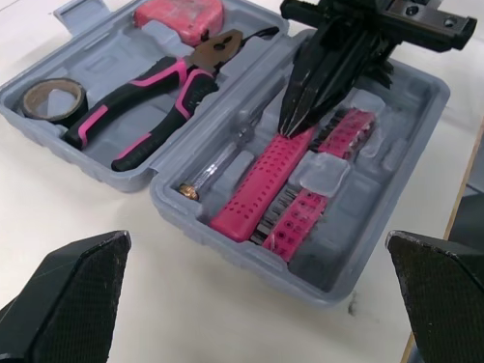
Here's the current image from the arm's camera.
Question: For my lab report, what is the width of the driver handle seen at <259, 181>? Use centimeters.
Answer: 2.1cm

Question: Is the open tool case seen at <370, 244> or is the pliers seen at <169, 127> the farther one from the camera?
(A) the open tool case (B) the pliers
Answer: B

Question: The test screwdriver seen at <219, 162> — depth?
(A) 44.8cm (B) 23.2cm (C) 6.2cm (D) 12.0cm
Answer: B

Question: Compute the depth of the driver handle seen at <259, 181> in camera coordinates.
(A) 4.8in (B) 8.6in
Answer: B

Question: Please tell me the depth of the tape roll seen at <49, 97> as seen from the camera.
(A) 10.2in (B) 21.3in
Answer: A

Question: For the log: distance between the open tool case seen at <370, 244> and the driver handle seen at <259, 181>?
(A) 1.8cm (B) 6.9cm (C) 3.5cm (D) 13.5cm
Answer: B

